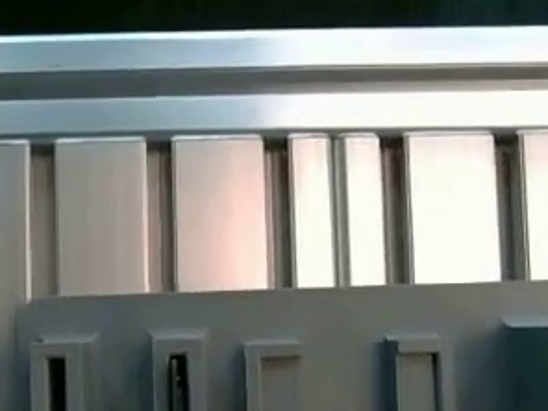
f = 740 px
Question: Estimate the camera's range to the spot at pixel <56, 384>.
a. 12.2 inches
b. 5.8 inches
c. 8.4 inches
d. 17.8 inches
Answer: c

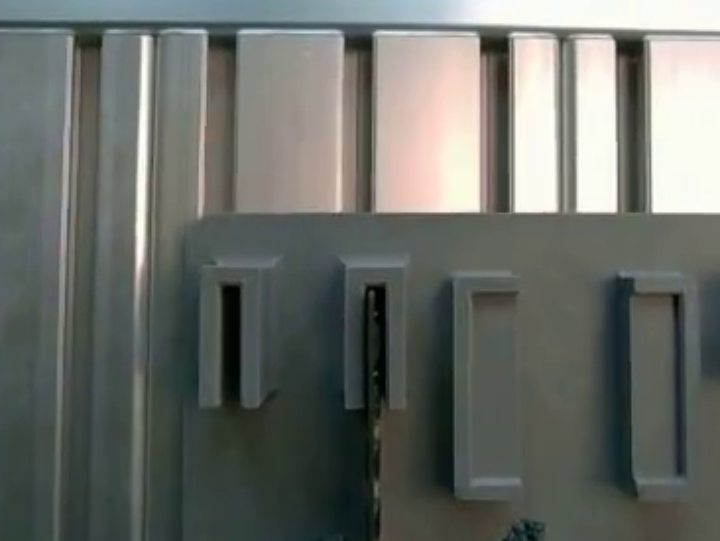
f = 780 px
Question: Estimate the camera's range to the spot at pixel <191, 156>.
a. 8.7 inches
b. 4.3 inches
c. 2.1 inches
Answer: a

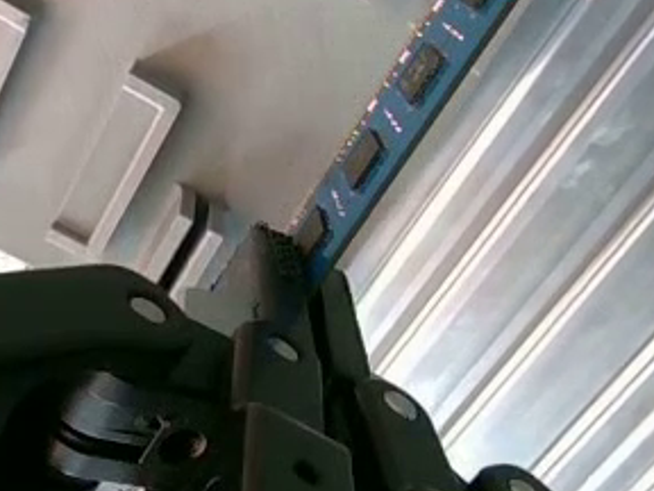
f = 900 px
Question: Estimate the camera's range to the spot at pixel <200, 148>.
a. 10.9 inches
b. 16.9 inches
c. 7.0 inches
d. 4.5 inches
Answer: a

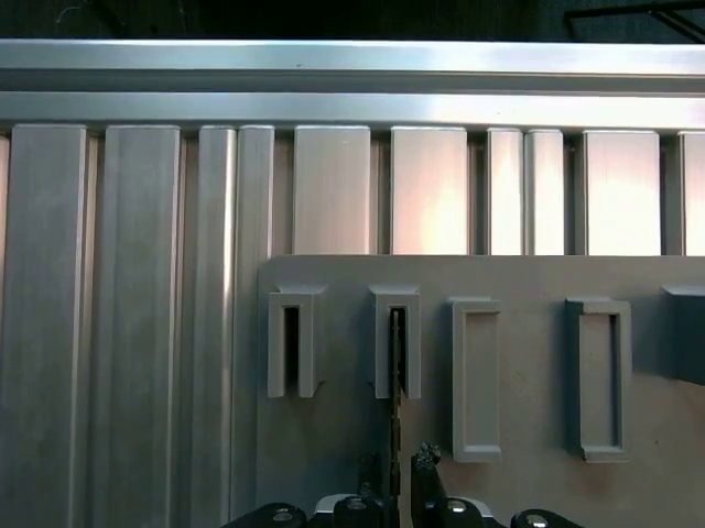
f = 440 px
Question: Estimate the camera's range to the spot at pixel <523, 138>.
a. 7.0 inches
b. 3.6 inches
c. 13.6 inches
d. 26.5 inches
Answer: a

